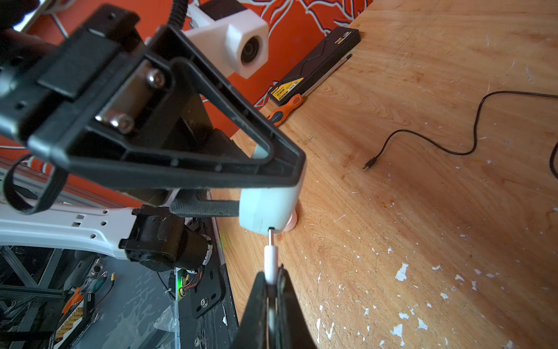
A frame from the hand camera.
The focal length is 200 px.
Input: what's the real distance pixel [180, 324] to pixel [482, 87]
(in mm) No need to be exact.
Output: 598
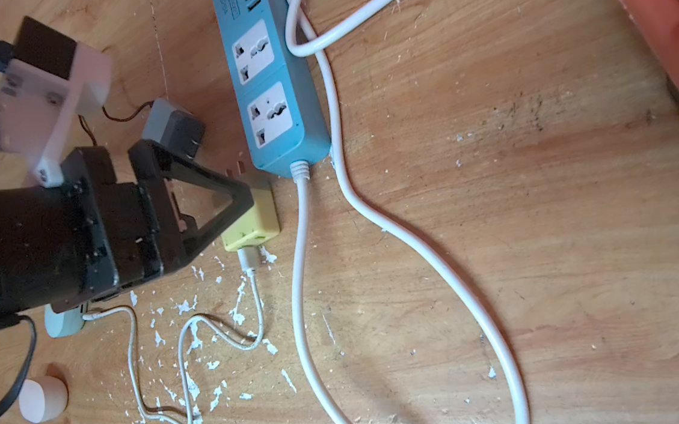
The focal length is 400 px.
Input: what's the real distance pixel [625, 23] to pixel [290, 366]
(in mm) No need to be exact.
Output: 284
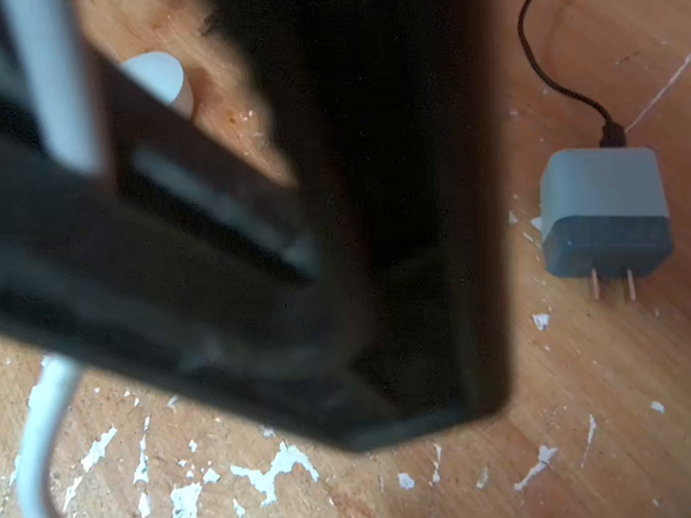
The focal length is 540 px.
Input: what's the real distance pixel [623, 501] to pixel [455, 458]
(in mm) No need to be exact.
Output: 60
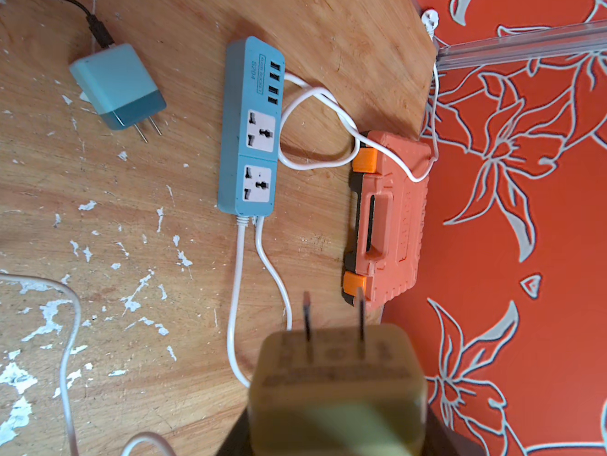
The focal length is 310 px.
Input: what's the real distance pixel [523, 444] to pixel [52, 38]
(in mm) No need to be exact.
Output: 794
